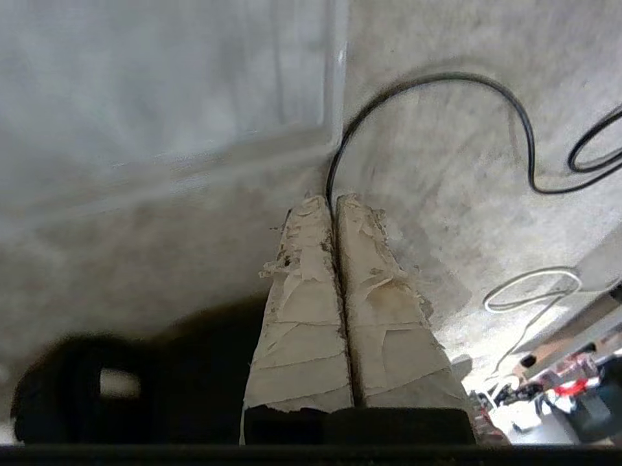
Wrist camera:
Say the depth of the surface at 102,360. It's roughly 43.5 centimeters from the lens.
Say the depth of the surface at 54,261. It's roughly 34.5 centimeters from the lens.
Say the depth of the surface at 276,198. It's roughly 37.7 centimeters from the lens.
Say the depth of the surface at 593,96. It's roughly 41.4 centimeters from the lens.
